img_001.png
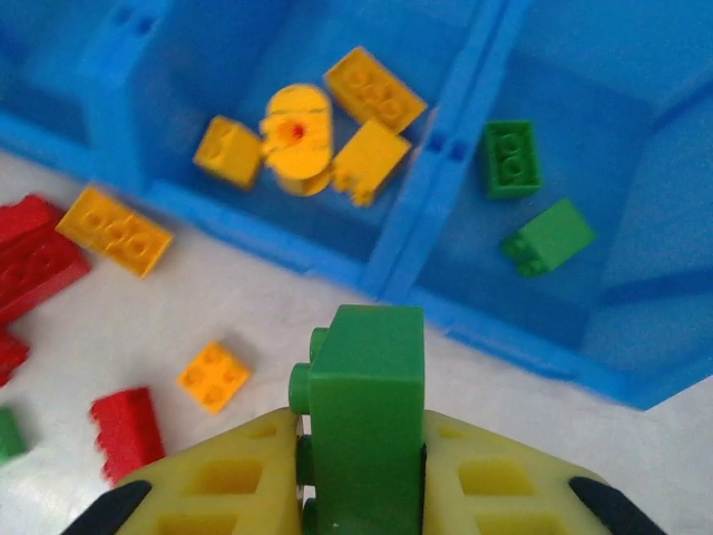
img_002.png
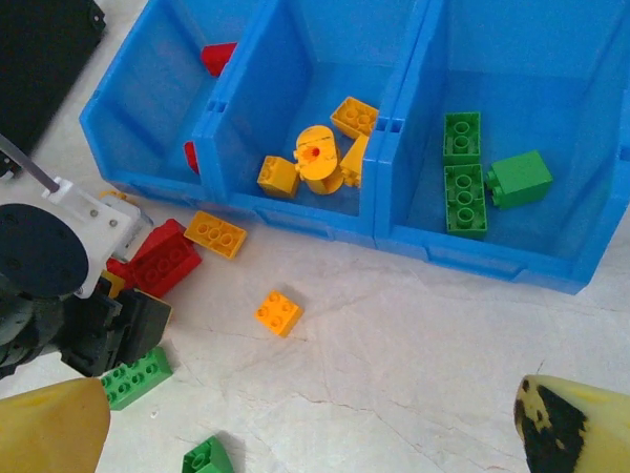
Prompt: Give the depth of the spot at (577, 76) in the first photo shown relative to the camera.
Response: I'd estimate 323 mm.

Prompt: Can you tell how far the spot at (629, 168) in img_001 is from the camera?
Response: Maybe 314 mm.

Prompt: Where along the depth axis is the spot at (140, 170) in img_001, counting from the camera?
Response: Roughly 226 mm from the viewpoint.

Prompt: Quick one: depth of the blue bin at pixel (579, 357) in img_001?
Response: Looks like 234 mm.

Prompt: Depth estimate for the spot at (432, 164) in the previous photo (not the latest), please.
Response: 188 mm or so.

